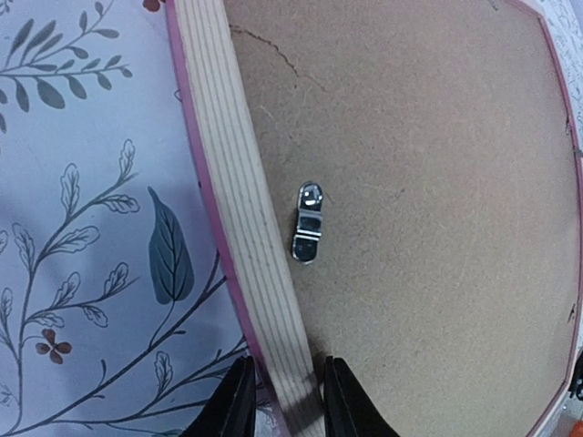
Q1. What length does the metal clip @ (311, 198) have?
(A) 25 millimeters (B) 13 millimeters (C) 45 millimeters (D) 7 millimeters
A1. (A) 25 millimeters

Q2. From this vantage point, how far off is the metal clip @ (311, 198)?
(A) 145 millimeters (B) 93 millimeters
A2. (B) 93 millimeters

